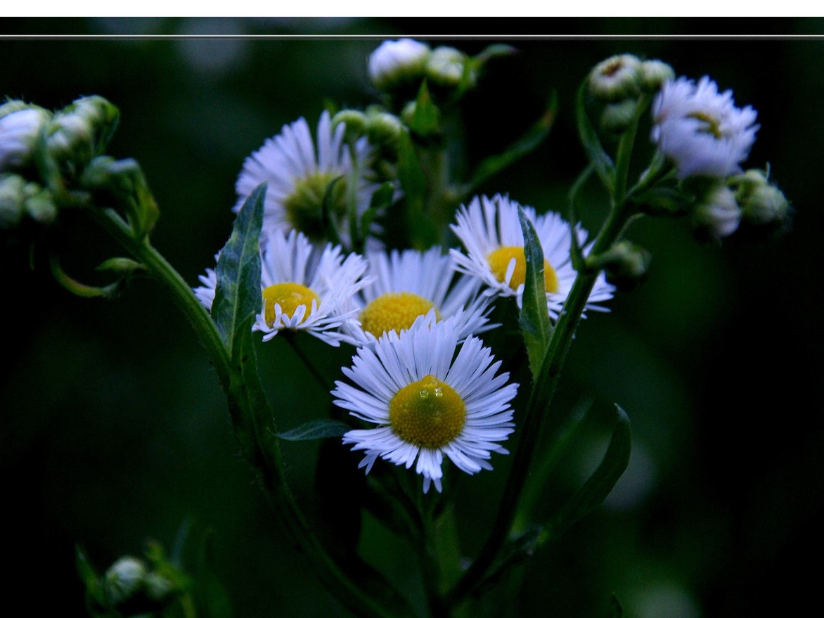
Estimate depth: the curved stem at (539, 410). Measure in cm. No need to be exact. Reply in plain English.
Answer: Looking through the camera, the curved stem at (539, 410) is about 14 centimetres away.
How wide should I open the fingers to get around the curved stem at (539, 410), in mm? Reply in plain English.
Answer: For the curved stem at (539, 410), the width is 2 millimetres.
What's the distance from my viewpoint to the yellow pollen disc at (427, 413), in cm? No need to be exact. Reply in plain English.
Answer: The estimated depth of the yellow pollen disc at (427, 413) from the camera is 15 centimetres.
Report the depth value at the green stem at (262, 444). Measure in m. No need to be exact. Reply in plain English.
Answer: Looking through the camera, the green stem at (262, 444) is about 0.14 metres away.
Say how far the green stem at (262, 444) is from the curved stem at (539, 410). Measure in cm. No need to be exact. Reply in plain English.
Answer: In the real scene, the green stem at (262, 444) and the curved stem at (539, 410) are separated by 3 centimetres, point to point.
